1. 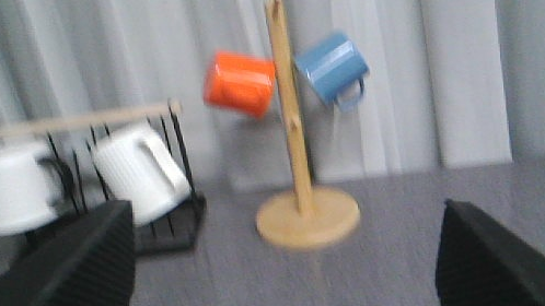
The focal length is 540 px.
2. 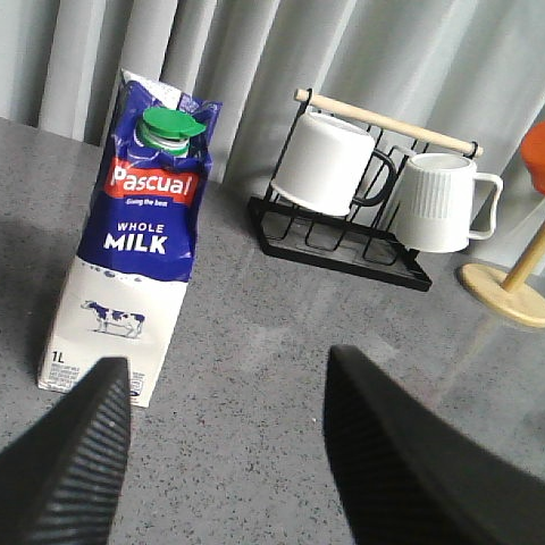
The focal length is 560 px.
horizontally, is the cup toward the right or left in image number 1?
left
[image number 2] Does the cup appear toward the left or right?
right
